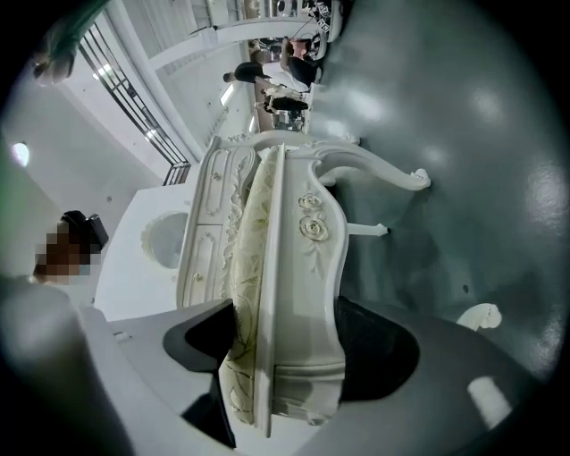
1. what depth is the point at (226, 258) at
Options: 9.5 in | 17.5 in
17.5 in
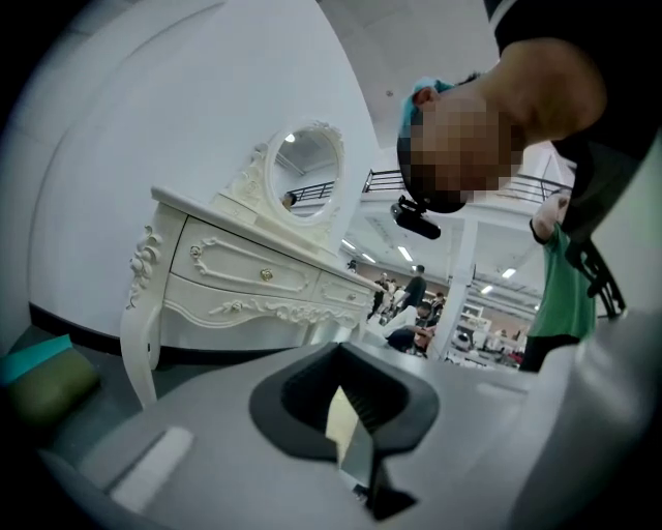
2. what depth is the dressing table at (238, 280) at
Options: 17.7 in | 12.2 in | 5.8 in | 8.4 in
12.2 in
